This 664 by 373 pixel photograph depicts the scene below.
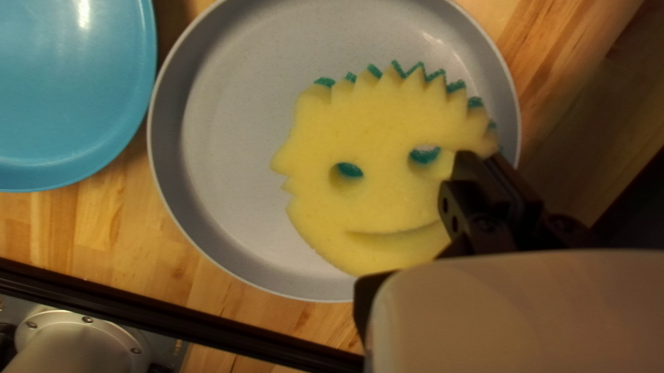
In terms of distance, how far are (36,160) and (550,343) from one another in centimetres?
33.2

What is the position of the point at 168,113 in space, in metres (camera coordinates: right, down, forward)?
(-0.107, -0.047, 0.246)

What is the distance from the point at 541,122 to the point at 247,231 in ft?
0.778

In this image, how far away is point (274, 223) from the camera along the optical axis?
300 millimetres

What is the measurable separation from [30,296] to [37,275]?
0.020m

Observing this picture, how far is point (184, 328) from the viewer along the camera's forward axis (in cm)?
34.2

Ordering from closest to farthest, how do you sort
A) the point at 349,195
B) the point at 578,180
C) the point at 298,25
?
the point at 349,195
the point at 298,25
the point at 578,180

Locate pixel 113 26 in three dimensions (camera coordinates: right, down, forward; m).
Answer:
(-0.136, -0.099, 0.231)

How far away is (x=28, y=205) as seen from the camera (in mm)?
299

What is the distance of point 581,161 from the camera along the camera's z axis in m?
0.274

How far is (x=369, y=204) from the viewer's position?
0.161 m

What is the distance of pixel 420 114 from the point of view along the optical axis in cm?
14.2

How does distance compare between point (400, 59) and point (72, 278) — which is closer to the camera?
point (400, 59)

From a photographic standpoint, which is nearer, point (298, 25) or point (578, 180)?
point (298, 25)

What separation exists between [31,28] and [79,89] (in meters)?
0.043

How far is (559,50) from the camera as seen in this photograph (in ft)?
0.777

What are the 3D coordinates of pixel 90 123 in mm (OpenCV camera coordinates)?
(-169, -44, 261)

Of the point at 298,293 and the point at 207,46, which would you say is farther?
the point at 298,293

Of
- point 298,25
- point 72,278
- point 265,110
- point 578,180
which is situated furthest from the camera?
point 72,278

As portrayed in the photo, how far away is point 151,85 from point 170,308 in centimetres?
21.9

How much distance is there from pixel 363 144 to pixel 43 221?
0.988 feet

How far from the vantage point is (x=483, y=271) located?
0.247 ft

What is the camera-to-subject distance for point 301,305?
35.0cm
